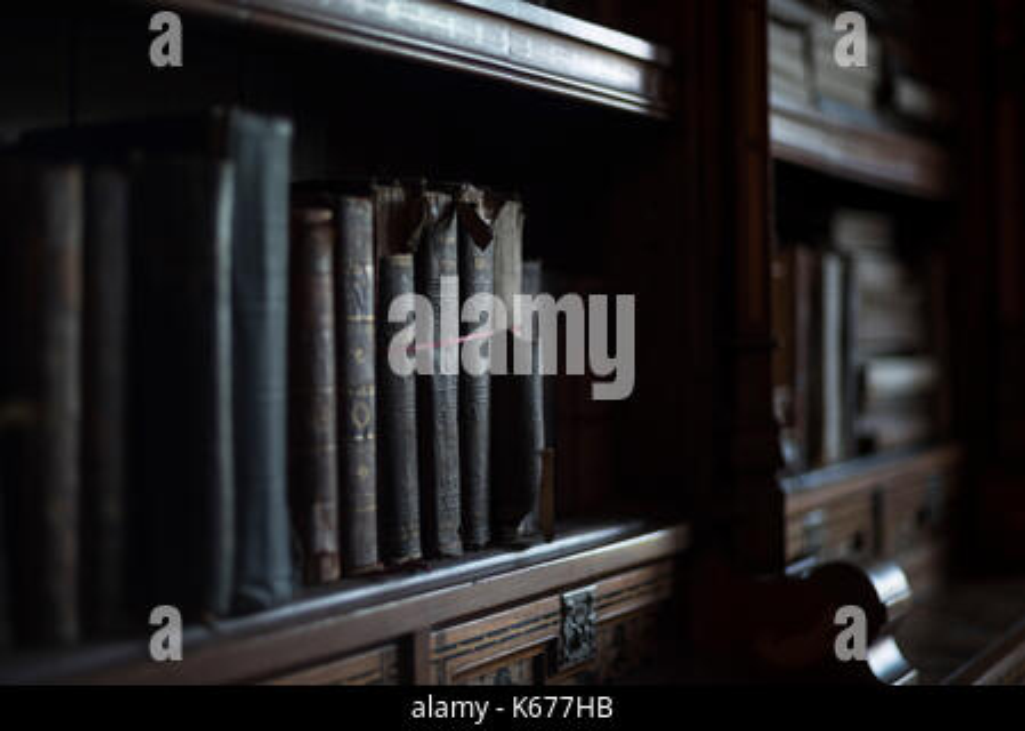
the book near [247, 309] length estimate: 31 centimetres
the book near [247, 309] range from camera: 95 centimetres
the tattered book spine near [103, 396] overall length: 28 centimetres
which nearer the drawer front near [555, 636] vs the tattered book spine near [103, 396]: the tattered book spine
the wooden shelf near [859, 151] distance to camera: 157 centimetres
